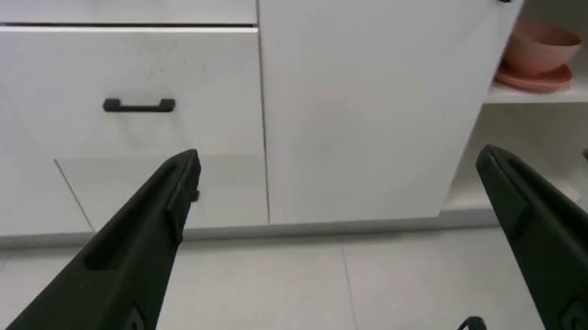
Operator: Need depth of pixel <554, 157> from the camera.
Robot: roughly 932 mm
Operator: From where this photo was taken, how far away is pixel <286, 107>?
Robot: roughly 623 mm
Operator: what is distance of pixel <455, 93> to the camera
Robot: roughly 630 mm
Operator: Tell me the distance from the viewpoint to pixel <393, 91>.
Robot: roughly 612 mm
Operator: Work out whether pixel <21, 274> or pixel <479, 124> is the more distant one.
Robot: pixel <479, 124>
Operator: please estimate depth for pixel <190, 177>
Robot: roughly 115 mm
